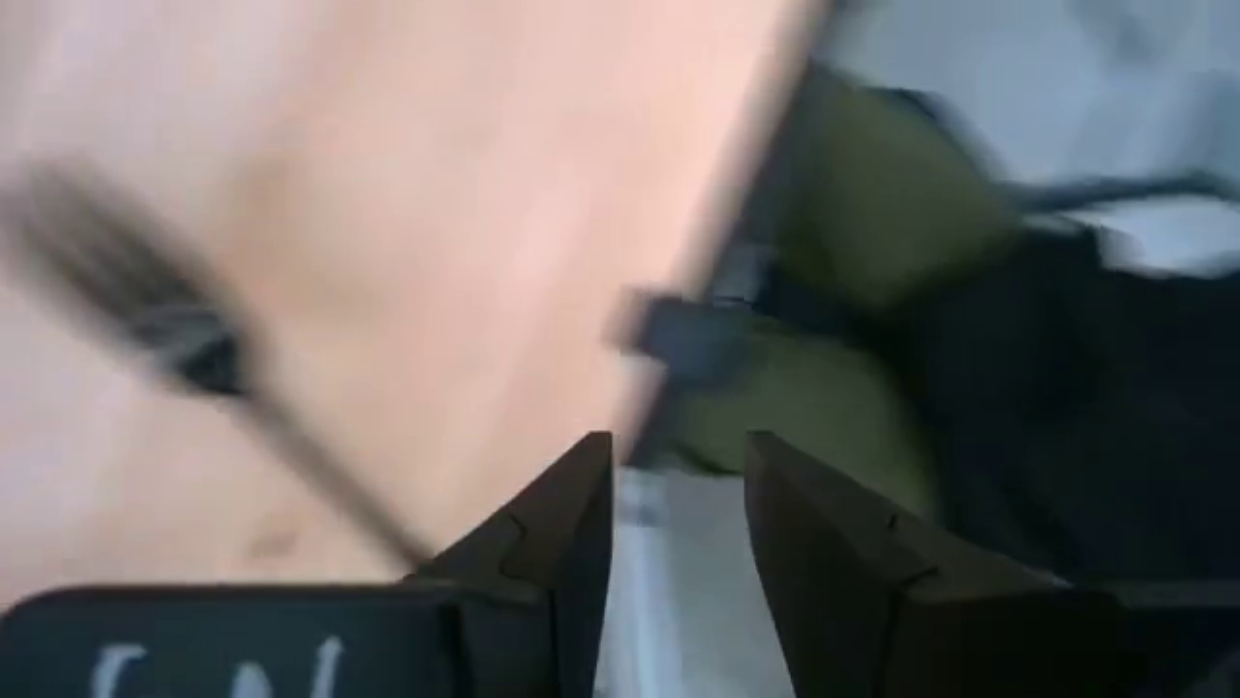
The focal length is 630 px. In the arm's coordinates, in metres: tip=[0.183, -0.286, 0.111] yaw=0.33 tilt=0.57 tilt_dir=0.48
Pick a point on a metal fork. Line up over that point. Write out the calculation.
Metal fork: pixel (88, 235)
Spot straight below the gripper: (460, 331)
Offset right in the picture ~ -0.091 m
Offset up in the picture ~ 0.036 m
Picture right, in the arm's axes = (cos(yaw), sin(yaw)) = (cos(0.33), sin(0.33)) = (0.946, 0.324)
Picture up, in the arm's axes = (-sin(yaw), cos(yaw)) = (-0.324, 0.946)
Move = offset right * picture right + offset up * picture up = -0.091 * (0.946, 0.324) + 0.036 * (-0.324, 0.946) = (-0.098, 0.005) m
Target = tip + move = (0.183, -0.286) + (-0.098, 0.005) = (0.085, -0.281) m
Distance to move = sqrt((-0.098)**2 + 0.005**2) = 0.098 m
Lined up before moving (within 0.02 m)? 0.098 >= 0.02, so no
